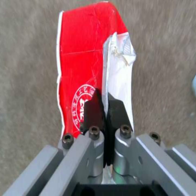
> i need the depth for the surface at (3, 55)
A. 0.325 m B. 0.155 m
A
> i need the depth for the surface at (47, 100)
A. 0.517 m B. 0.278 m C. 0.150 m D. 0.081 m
B
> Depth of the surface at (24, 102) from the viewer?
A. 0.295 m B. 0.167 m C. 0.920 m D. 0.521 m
A
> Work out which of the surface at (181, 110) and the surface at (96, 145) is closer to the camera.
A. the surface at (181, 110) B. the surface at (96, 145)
B
